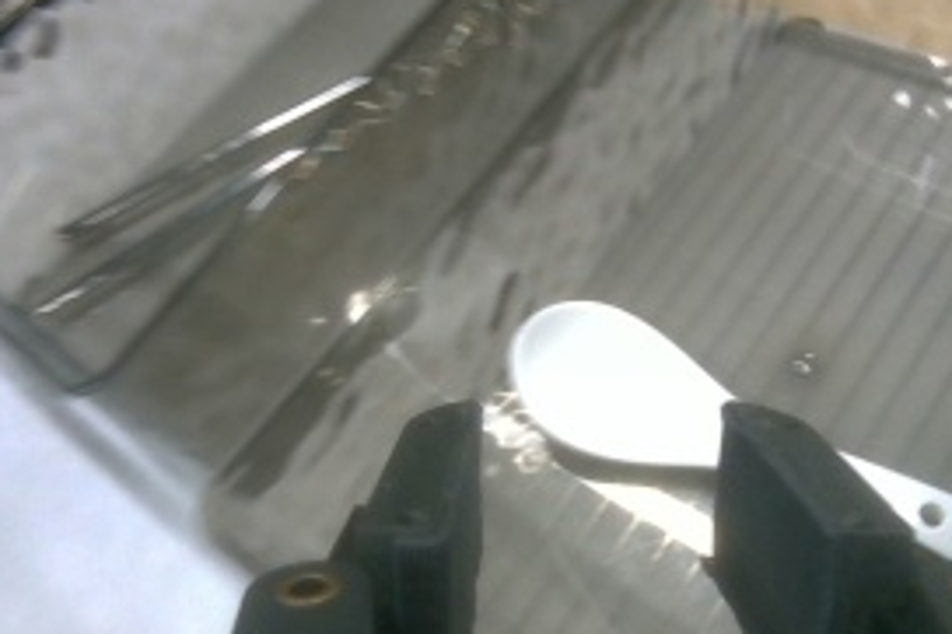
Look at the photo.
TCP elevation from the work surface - 10.6 centimetres
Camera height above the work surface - 21.1 centimetres
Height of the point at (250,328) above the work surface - 5.1 centimetres
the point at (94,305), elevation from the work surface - 0.0 centimetres
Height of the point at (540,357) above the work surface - 2.5 centimetres
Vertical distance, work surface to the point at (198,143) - 0.0 centimetres
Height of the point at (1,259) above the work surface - 1.5 centimetres
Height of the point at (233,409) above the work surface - 3.5 centimetres
